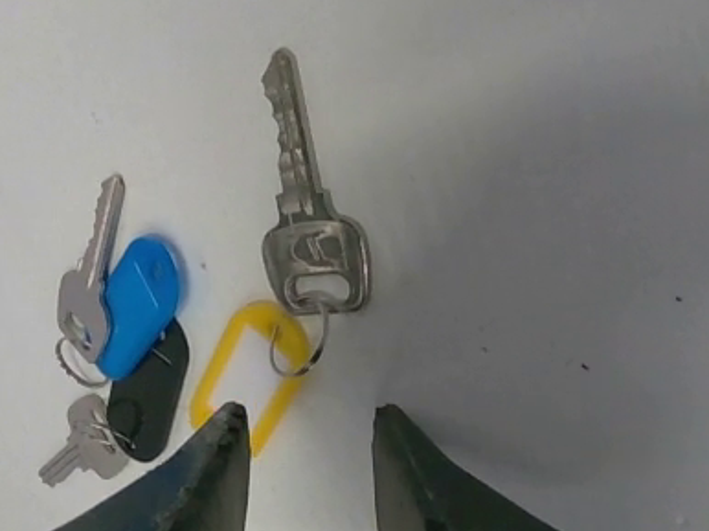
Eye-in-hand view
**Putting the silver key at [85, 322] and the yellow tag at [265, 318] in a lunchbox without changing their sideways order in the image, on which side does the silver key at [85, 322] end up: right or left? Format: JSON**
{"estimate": "left"}

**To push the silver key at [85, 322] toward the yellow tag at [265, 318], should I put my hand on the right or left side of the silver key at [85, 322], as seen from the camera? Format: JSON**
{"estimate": "left"}

